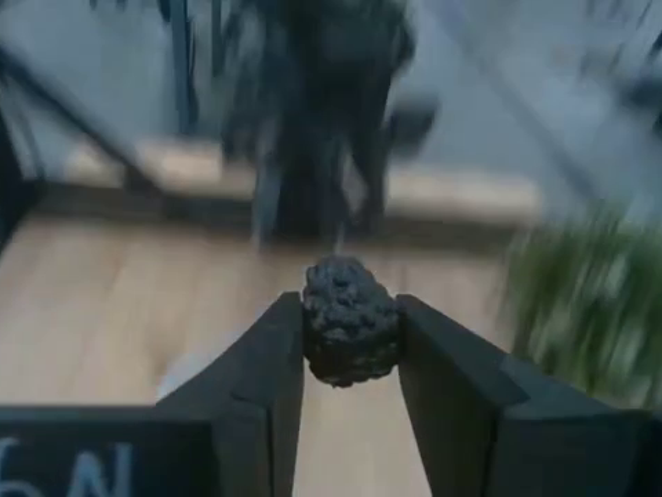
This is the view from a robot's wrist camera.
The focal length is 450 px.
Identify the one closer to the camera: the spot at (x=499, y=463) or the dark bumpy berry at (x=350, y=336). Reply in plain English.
Pretty sure it's the spot at (x=499, y=463).
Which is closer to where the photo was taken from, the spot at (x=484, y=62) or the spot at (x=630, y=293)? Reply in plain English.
The spot at (x=630, y=293) is closest.
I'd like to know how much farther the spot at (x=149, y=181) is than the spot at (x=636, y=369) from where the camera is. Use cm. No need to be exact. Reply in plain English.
I'd say 21 cm.
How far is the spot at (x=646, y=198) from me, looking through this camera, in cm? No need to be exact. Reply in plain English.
It's roughly 238 cm from the lens.
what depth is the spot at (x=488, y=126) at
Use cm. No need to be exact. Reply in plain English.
The spot at (x=488, y=126) sits about 270 cm away.
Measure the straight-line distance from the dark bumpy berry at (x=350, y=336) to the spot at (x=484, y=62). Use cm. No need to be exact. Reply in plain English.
My estimate is 380 cm.
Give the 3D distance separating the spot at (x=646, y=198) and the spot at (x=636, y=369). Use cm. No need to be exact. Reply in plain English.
About 247 cm apart.
